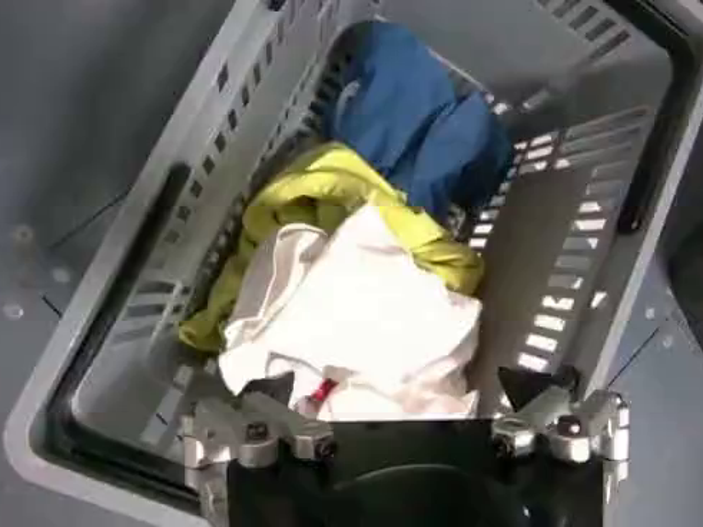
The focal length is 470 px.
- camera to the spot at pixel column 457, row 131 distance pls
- 448 millimetres
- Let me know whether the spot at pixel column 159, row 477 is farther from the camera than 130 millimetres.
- yes
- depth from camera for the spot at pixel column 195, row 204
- 308 millimetres
